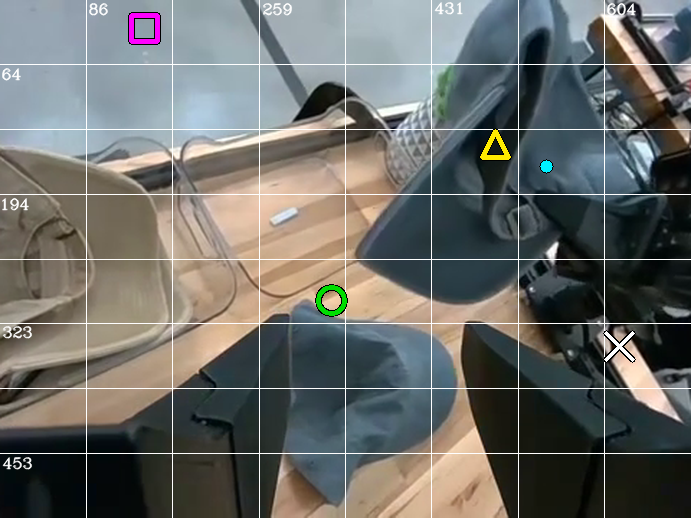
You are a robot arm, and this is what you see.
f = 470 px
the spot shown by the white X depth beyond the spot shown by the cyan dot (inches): 17.7
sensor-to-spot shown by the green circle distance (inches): 22.0
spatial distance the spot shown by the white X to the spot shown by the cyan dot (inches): 23.4
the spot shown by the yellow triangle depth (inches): 10.5
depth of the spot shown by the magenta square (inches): 64.4
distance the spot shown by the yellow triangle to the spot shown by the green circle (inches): 13.1
